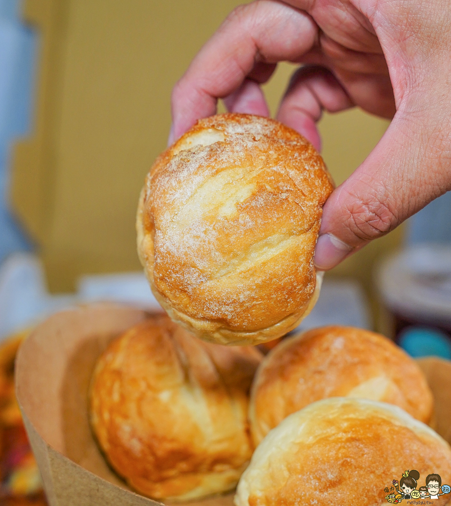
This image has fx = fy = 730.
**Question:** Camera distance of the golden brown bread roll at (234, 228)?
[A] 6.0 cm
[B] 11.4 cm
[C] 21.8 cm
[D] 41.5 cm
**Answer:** C

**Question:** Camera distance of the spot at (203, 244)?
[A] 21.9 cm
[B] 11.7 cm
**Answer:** A

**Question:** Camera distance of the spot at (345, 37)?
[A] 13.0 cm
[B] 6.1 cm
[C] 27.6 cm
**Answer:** C

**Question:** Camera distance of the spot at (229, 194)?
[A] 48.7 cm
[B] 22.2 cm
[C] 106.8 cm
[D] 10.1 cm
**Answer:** B

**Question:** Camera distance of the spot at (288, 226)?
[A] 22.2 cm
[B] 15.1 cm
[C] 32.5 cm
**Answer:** A

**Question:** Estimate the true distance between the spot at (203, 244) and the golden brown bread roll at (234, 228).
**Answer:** 1.1 cm

